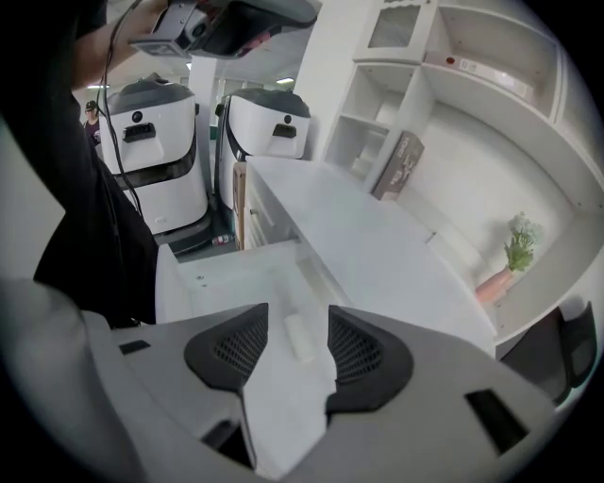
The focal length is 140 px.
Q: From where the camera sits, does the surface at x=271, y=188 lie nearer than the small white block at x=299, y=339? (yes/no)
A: No.
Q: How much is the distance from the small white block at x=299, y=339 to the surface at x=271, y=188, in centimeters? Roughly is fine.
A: Looks like 35 centimeters.
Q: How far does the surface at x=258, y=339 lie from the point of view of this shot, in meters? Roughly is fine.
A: Around 0.10 meters.
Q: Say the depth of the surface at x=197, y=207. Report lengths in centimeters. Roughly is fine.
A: 78 centimeters.
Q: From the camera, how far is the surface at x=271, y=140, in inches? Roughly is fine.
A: 30 inches from the camera.
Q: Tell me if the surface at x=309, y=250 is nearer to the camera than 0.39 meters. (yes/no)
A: Yes.
